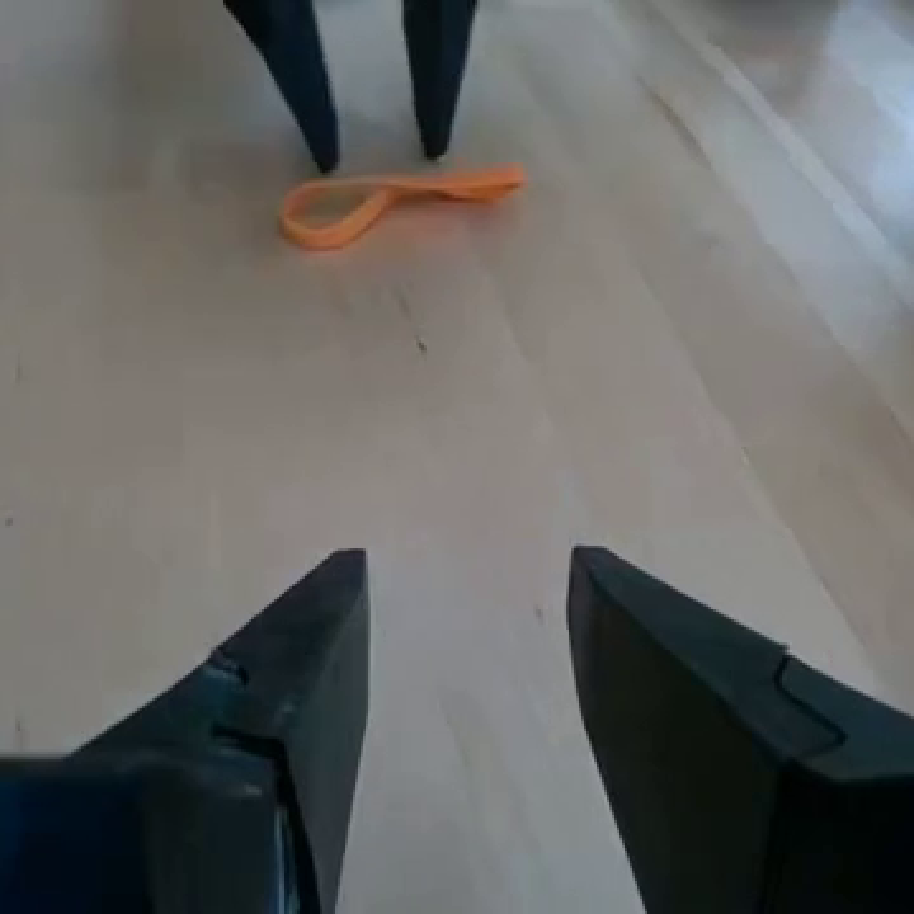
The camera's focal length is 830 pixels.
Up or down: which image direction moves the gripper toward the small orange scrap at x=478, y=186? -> Up
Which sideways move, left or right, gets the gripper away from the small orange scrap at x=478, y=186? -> Left
